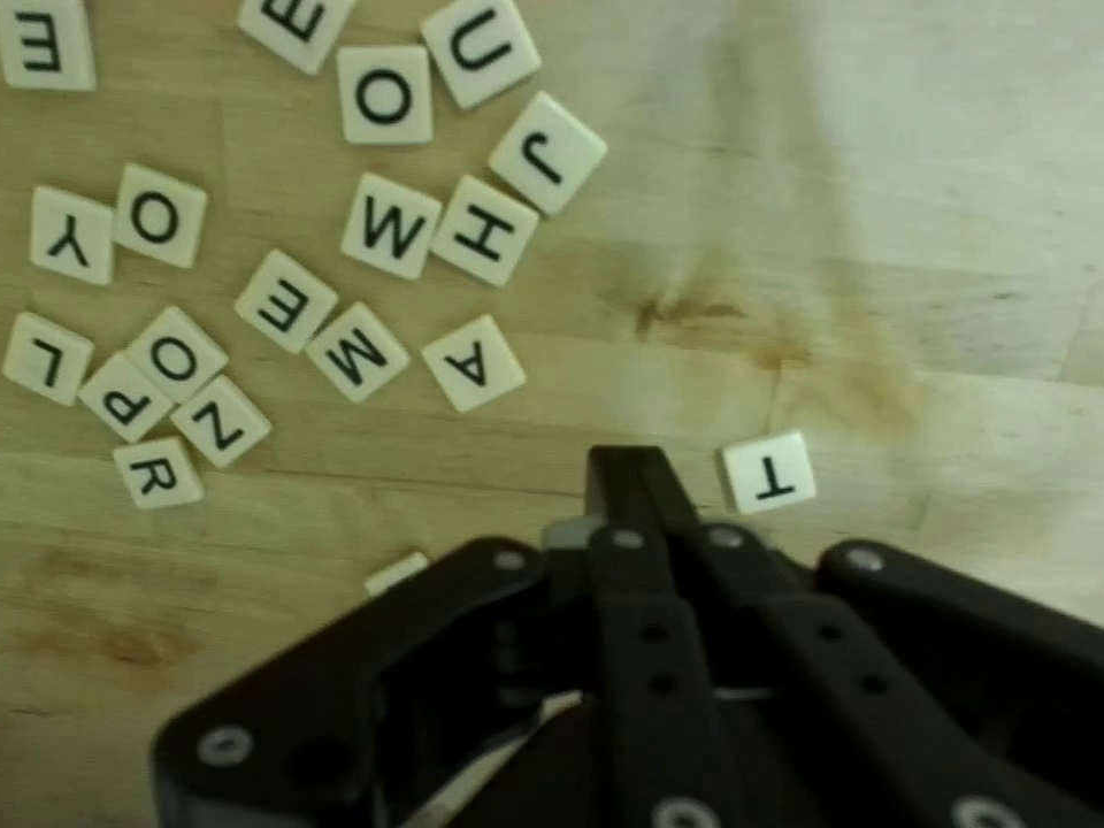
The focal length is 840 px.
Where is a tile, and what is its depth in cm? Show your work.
Pixel: (547, 156)
Edges: (518, 191), (577, 118)
Apparent span = √((577 - 518)² + (191 - 118)²) = 94 px
Physical span ≈ 1.9 cm
Distance from the camera = focal length × physical span / apparent span = 840 × 1.9 / 94 = 17.0 cm
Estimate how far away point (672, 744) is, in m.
0.077
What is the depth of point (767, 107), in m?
0.173
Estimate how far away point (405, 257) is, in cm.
19.0
